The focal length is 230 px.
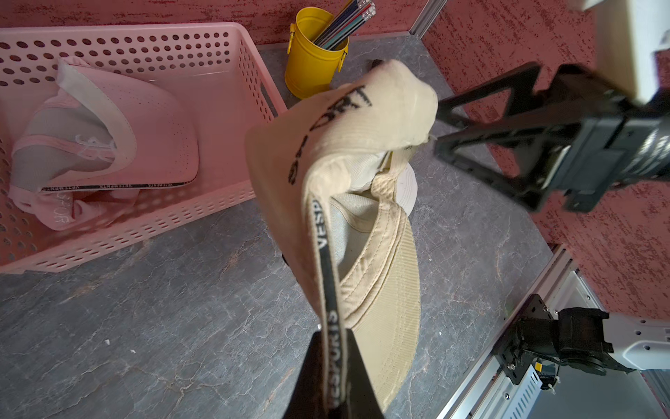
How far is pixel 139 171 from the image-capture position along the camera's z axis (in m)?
0.30

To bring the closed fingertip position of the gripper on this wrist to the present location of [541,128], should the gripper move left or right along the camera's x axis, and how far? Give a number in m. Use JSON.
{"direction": "right", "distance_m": 0.131}

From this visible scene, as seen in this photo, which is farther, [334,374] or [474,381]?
[474,381]

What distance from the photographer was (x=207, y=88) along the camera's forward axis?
1.347 ft

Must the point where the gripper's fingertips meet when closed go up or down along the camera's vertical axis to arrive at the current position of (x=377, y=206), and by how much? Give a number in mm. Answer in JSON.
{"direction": "up", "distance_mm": 51}

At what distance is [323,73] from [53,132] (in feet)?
1.25

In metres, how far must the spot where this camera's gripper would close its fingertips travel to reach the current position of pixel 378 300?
0.09

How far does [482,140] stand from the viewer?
0.535ft

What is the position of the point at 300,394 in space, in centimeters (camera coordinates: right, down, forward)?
(-0.8, 4.7, 6.4)

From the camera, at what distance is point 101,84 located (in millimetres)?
307

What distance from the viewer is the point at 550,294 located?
57.8 cm

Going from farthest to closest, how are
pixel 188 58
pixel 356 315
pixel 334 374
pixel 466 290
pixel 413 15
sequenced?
pixel 413 15 → pixel 466 290 → pixel 188 58 → pixel 356 315 → pixel 334 374

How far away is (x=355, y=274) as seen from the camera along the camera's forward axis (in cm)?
17.5

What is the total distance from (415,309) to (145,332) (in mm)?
320

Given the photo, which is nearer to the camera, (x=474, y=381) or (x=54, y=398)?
(x=54, y=398)

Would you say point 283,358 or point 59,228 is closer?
point 59,228

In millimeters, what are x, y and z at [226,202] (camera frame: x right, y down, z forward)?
(-152, -7, 340)

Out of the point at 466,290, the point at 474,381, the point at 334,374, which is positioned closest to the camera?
the point at 334,374

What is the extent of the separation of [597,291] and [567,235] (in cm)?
15.8

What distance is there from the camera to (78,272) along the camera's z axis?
0.28m

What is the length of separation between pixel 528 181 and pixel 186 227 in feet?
1.29

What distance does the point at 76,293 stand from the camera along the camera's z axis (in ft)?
0.91

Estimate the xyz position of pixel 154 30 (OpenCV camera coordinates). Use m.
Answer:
(-0.249, -0.232, 0.328)

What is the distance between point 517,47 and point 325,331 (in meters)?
0.81

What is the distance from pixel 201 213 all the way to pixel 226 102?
0.655 feet

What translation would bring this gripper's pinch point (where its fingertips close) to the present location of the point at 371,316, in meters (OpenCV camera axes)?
(0.027, 0.020, 0.069)

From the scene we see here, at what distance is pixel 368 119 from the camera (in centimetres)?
10.6
